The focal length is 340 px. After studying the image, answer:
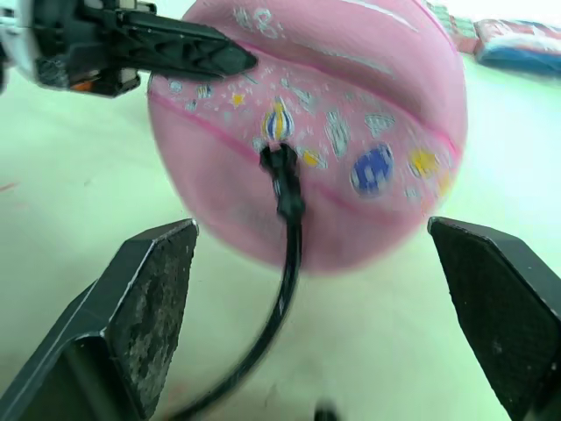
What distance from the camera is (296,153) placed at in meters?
0.176

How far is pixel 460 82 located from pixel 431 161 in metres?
0.035

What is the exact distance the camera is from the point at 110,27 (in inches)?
6.85

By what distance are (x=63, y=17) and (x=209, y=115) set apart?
8.0 centimetres

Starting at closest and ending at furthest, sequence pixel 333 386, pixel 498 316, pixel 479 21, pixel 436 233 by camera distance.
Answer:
pixel 498 316, pixel 436 233, pixel 333 386, pixel 479 21

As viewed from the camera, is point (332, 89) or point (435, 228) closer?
point (435, 228)

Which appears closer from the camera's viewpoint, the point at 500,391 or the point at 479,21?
the point at 500,391

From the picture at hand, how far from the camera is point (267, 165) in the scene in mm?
175

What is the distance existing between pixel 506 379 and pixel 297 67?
0.152 metres

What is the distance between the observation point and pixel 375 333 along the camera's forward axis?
7.87 inches

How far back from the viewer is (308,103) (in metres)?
0.173

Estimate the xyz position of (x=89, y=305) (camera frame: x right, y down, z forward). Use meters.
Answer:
(-0.034, 0.017, 0.059)

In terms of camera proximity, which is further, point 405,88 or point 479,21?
point 479,21

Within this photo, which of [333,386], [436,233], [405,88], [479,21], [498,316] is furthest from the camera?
[479,21]

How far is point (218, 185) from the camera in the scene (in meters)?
0.189

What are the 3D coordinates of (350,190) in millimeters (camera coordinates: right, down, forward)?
(33, -9, 167)

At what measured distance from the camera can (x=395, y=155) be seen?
0.504 ft

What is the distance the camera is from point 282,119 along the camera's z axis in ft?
0.584

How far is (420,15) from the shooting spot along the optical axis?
136mm

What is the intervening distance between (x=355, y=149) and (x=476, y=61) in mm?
414

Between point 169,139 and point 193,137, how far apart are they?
15mm

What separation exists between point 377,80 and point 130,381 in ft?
0.459

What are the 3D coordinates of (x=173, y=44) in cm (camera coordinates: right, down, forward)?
(-5.8, -8.6, 17.8)
